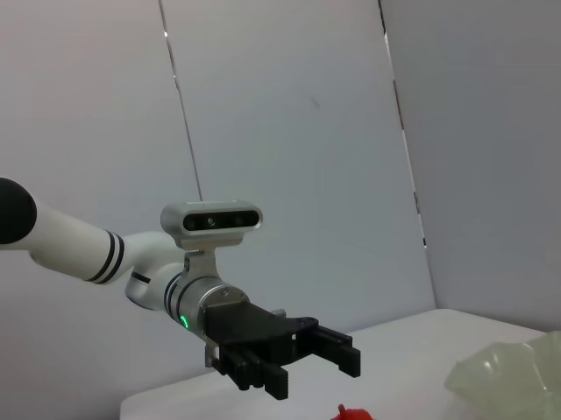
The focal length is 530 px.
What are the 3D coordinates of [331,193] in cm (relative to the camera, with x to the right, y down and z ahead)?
(8.2, -3.2, 95.4)

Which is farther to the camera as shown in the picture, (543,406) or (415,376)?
(415,376)

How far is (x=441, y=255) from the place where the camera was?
97.9cm

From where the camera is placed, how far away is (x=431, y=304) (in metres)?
1.017

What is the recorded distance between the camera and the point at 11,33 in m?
0.800

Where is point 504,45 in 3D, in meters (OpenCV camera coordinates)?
(0.304, -0.232, 0.747)

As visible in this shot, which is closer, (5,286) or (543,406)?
(543,406)

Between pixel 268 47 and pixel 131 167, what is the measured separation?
31.1cm

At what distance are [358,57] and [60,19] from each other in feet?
1.645

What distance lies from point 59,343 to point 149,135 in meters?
0.350

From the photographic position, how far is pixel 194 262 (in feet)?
1.691

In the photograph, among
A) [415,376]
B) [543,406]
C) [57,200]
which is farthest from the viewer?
[57,200]

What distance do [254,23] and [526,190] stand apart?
0.514 m

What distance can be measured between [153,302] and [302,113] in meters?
0.497

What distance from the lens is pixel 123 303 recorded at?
845 millimetres

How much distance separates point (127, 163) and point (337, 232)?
0.380 meters

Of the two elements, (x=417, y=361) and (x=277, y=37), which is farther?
(x=277, y=37)

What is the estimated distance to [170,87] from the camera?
0.868 metres

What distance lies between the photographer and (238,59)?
90.3cm

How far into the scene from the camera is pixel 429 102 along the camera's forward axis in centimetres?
92.3

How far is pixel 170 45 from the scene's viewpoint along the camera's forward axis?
0.869 m

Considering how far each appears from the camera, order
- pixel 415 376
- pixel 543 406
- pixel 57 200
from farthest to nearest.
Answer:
1. pixel 57 200
2. pixel 415 376
3. pixel 543 406

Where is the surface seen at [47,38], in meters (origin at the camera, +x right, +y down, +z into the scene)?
(-0.363, -0.264, 0.815)
